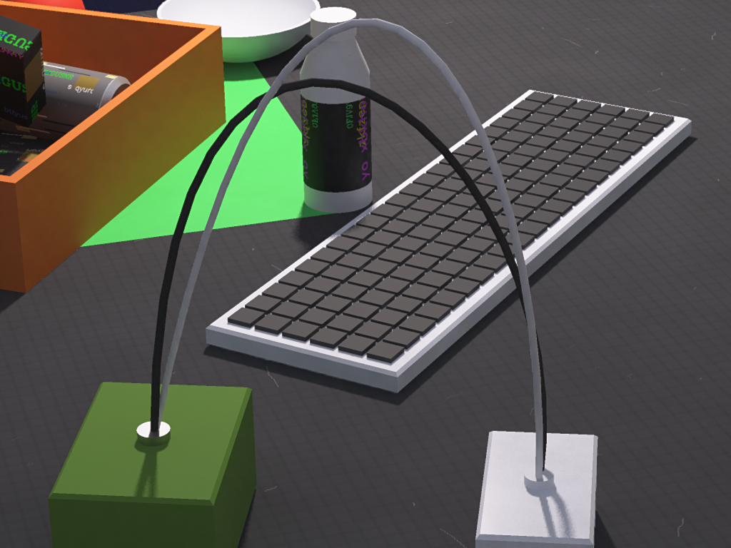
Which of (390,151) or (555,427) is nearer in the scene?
(555,427)

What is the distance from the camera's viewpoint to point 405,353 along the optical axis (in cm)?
128.0

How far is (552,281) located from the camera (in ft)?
4.567

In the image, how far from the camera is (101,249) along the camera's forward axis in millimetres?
1448

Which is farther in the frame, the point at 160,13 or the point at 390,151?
the point at 160,13

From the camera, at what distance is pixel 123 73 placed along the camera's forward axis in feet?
5.403

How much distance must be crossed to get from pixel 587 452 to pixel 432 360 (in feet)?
0.649

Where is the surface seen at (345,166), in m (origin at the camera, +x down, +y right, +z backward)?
(-0.071, -0.013, -1.478)

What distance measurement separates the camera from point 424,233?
1419 mm

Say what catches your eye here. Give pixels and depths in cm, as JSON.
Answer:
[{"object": "bottle", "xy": [335, 120], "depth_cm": 146.2}, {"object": "bowl", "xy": [247, 22], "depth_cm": 181.4}]

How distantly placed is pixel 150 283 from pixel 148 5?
3.075m

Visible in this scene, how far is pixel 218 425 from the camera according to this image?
111.4 centimetres

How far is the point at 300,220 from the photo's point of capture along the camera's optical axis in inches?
58.35

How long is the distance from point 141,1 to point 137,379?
3.220m

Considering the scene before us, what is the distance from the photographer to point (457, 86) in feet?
3.016

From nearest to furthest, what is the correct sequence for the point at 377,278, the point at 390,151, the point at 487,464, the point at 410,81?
the point at 487,464 < the point at 377,278 < the point at 390,151 < the point at 410,81

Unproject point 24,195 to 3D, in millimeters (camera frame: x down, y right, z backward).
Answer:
(-49, -210, -1372)

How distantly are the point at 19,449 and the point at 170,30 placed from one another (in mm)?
486
